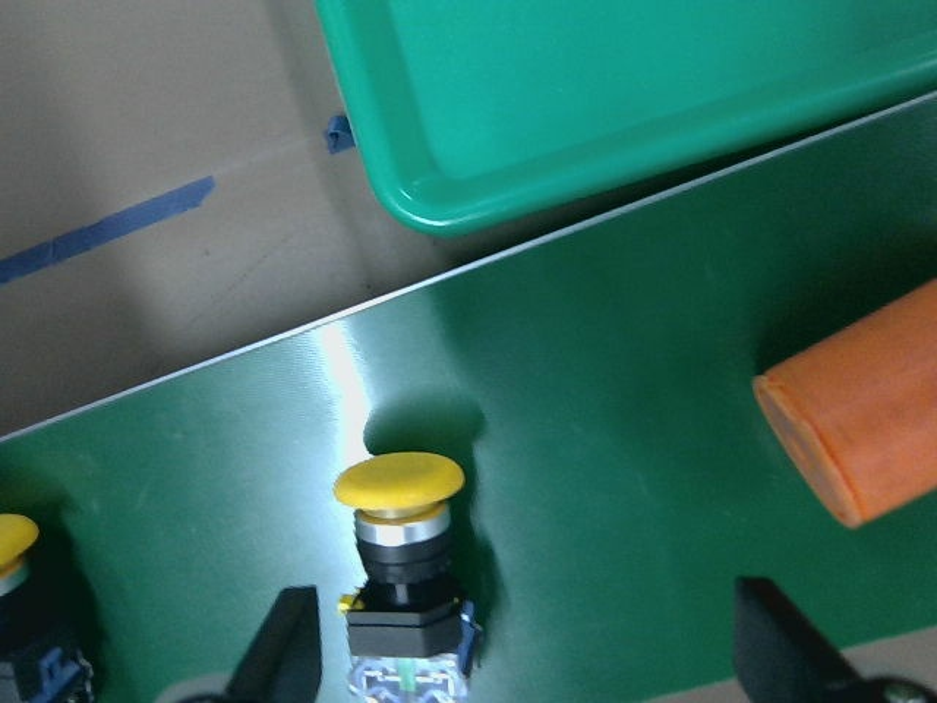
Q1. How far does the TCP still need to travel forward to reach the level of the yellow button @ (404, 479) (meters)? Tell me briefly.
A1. That'd be 0.038 meters.

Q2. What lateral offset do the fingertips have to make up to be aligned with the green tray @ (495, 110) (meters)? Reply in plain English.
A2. 0.003 meters to the left to line up with the green tray @ (495, 110).

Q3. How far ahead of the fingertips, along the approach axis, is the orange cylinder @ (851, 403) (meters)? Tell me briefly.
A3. 0.011 meters.

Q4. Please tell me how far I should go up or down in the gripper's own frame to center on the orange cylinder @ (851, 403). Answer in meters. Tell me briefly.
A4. Move the gripper 0.044 meters up.

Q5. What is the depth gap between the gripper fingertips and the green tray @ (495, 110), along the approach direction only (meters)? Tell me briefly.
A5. Still 0.118 meters.

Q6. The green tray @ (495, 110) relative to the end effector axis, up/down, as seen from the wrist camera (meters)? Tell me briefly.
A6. The green tray @ (495, 110) is 0.138 meters up.

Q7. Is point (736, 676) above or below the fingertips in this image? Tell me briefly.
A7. Point (736, 676) appears below the fingertips in the image.

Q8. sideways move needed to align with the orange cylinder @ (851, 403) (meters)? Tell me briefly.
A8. Looks like 0.081 meters to the right.

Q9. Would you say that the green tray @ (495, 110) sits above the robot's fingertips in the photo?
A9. Yes.

